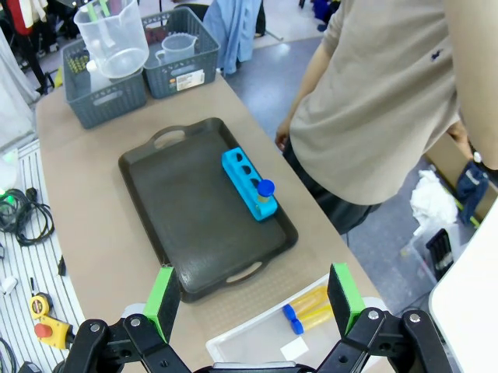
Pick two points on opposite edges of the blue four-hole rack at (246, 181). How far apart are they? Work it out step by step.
Real span: about 17.5 cm
Edges: (232, 149), (272, 214)
Span in the image = sqrt((272 - 232)^2 + (214 - 149)^2) = 76 px
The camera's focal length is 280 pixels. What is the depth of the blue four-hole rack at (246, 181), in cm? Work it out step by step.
Depth = focal length * real span / span in the image = 280 * 17.5 / 76 = 64.5 cm
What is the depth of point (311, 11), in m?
2.825
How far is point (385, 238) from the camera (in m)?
1.623
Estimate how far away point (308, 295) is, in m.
0.547
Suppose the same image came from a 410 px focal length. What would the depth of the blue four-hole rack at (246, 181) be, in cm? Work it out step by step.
Depth = focal length * real span / span in the image = 410 * 17.5 / 76 = 94.4 cm
